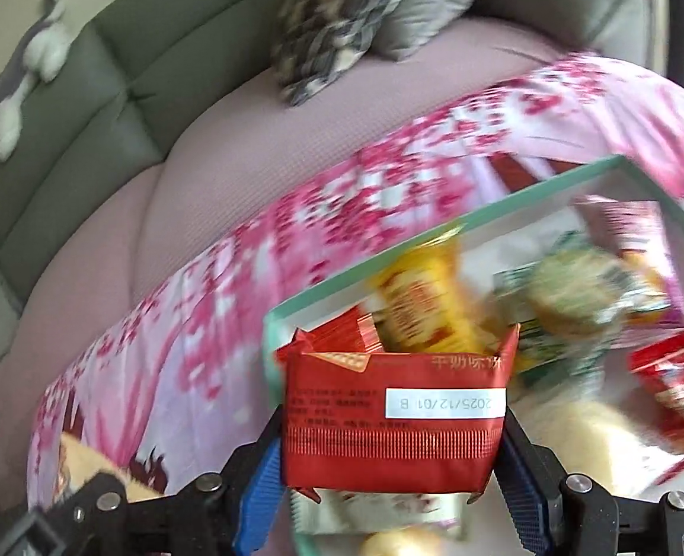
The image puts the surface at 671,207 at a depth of 16.8 cm.
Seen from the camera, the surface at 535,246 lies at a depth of 22.4 cm.
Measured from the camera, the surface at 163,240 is 49.1 cm away.
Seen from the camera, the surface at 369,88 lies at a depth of 43.9 cm.
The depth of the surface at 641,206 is 16.9 cm.
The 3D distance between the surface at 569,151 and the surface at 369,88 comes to 27.8 cm.
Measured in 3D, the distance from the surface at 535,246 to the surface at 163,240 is 47.7 cm.
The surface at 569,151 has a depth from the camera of 26.0 cm.
